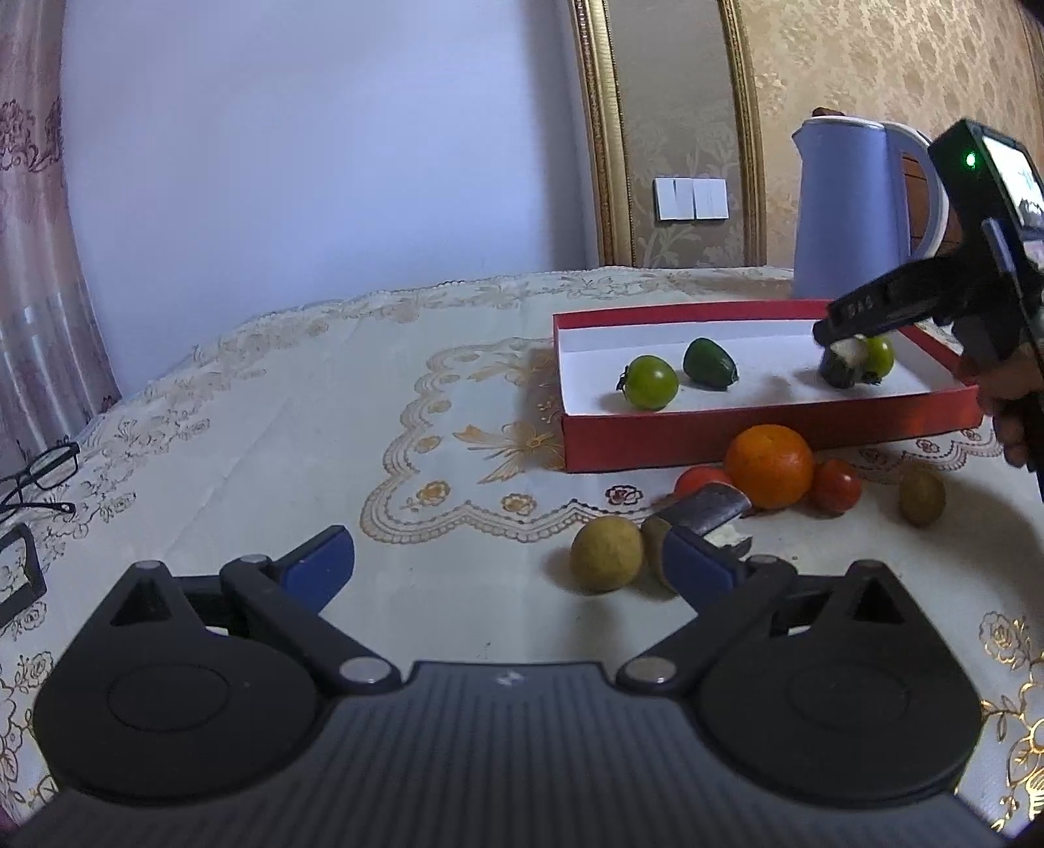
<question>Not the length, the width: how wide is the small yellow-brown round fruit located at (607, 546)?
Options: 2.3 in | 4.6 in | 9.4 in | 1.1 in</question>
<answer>1.1 in</answer>
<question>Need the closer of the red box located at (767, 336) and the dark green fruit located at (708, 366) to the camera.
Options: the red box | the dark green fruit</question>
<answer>the dark green fruit</answer>
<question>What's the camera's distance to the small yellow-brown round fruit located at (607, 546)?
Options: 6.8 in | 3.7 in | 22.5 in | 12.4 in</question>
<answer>6.8 in</answer>
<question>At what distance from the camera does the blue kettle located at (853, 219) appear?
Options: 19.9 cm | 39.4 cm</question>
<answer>39.4 cm</answer>
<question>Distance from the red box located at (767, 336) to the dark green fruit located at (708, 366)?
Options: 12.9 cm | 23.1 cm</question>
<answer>12.9 cm</answer>
